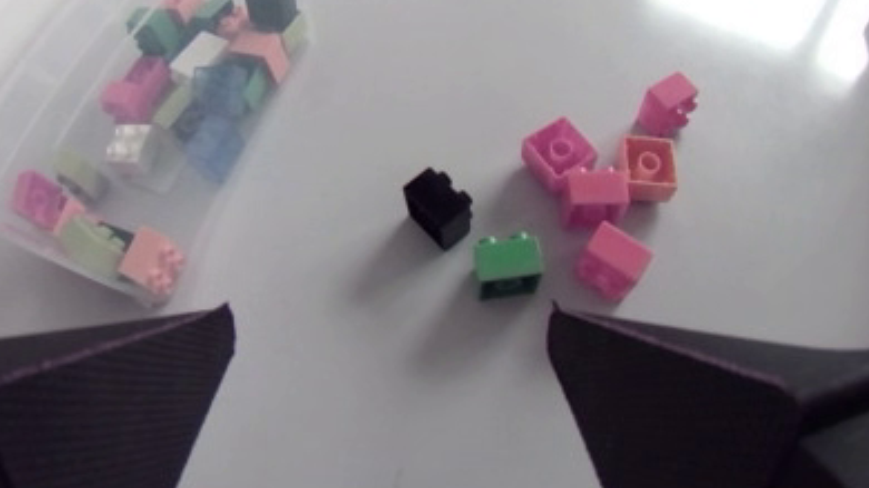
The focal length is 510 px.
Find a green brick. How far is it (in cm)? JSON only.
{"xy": [506, 257], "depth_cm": 23.3}
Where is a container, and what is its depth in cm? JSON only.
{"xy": [25, 94], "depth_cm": 13.9}
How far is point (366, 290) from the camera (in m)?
0.269
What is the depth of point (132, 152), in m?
0.219
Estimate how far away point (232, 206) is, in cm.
30.9
